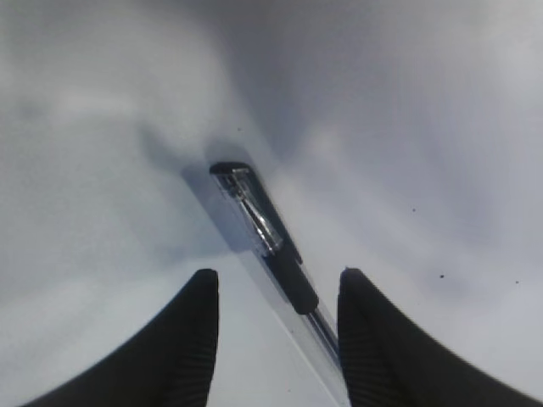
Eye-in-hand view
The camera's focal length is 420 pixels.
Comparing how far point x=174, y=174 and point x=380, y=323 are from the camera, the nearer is point x=380, y=323.
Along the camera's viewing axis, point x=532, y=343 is 21.2 cm out.
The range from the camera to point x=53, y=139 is 12.7 cm.
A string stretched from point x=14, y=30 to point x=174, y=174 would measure 5.9 cm.
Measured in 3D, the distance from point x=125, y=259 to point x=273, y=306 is 5.9 cm.
